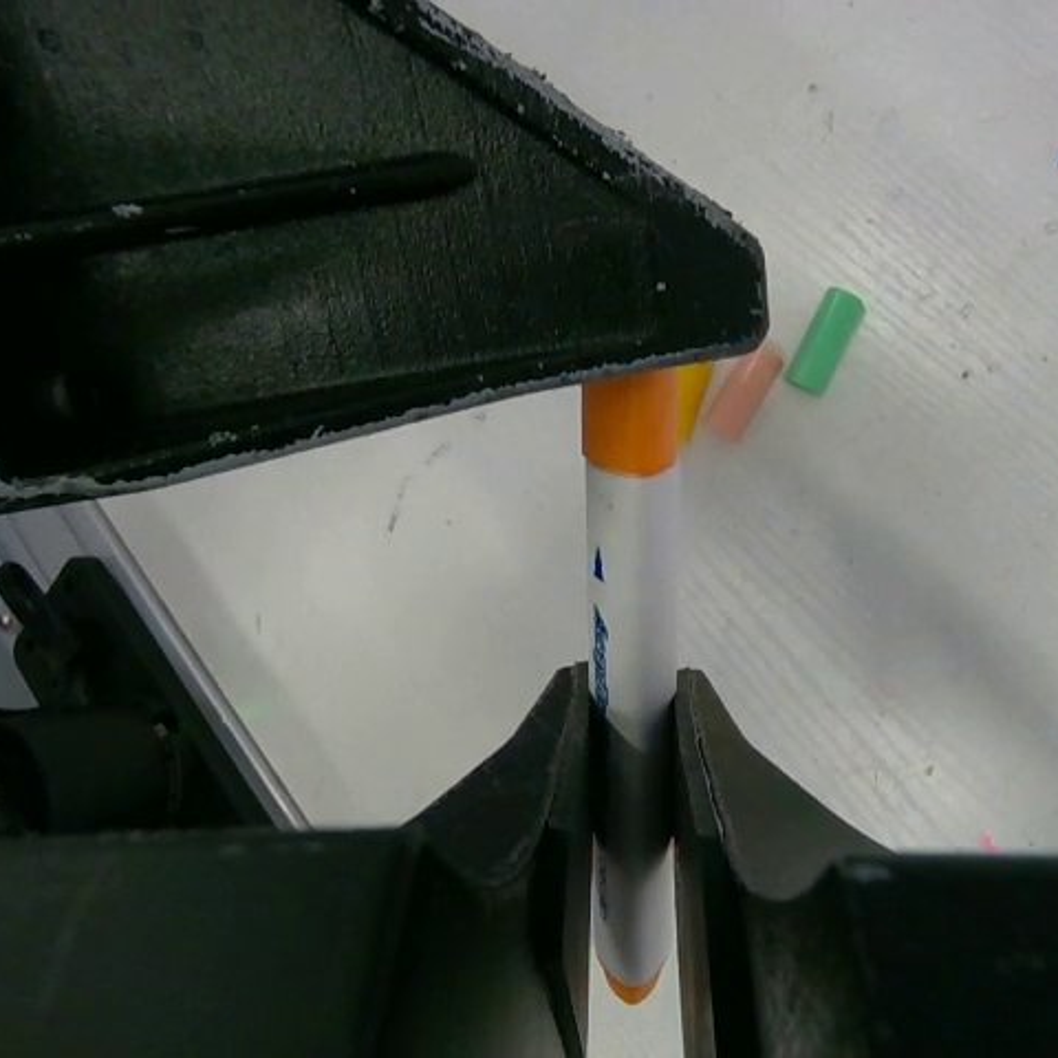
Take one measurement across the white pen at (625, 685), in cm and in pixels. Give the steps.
Actual span ~ 1.2 cm
Edges: (589, 684), (675, 687)
Span in pixels = sqrt((675 - 589)**2 + (687 - 684)**2) = 86 px
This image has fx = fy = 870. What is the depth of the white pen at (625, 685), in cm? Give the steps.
Distance from the camera = focal length * actual span / span in pixels = 870 * 1.2 / 86 = 12.1 cm
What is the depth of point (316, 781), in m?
0.343
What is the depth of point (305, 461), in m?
0.345
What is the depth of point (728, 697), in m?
0.273
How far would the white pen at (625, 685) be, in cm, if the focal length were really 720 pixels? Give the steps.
Distance from the camera = focal length * actual span / span in pixels = 720 * 1.2 / 86 = 10.0 cm
